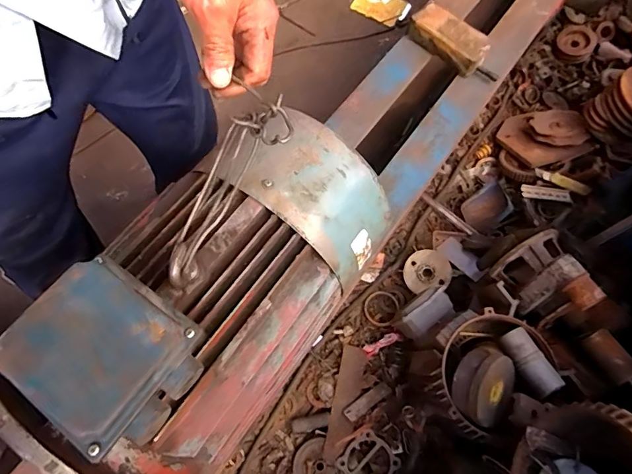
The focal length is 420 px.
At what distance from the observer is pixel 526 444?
0.66 meters

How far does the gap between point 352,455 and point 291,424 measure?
0.15 metres

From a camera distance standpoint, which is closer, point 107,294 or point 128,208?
point 107,294

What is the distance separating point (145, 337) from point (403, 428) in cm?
73.3

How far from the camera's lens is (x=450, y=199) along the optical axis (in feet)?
3.75

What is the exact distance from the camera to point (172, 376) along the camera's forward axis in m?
0.33

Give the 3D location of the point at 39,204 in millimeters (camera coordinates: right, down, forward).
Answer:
(-399, -46, 607)

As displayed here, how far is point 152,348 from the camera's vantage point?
0.32 m

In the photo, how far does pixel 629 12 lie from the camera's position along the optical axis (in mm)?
1322

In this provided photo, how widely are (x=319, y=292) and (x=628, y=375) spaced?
2.185 ft

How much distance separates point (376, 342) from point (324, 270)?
0.57 metres

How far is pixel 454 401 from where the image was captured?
0.75 m

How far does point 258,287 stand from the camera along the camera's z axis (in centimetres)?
43.2

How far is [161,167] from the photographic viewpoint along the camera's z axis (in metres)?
0.73

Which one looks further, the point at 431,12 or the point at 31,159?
the point at 431,12

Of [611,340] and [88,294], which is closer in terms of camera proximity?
[88,294]

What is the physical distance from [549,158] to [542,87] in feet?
1.14

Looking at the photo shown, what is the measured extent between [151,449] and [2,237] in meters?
0.43

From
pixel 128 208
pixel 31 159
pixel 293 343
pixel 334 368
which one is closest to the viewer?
pixel 293 343

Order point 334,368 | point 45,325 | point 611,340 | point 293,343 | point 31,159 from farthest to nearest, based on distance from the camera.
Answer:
point 334,368 → point 611,340 → point 31,159 → point 293,343 → point 45,325

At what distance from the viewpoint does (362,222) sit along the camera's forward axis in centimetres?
49.9

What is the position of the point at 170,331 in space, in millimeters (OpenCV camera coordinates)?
(-115, 75, 331)

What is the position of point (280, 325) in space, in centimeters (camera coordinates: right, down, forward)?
(-3.8, 9.3, 44.3)
